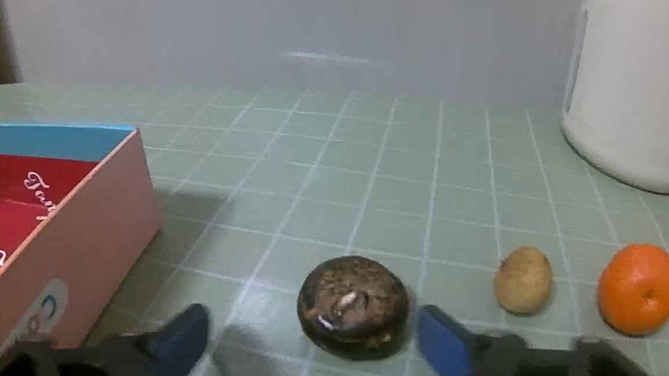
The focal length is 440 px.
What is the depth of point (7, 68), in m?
0.522
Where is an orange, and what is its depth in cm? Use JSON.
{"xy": [638, 287], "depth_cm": 13.1}
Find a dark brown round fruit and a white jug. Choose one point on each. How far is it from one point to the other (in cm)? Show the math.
Dark brown round fruit: pixel (352, 306), depth ≈ 14.2 cm
White jug: pixel (638, 134), depth ≈ 21.2 cm
Gap in the image plane ≈ 20.5 cm
Depth gap = 21.2 − 14.2 = 7.0 cm
Total distance = √(gap in the image plane² + depth gap²) = √(20.5² + 7.0²) = 21.7 cm
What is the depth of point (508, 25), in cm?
31.5
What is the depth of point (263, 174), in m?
0.252
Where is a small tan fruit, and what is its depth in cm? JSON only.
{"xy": [524, 275], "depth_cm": 14.9}
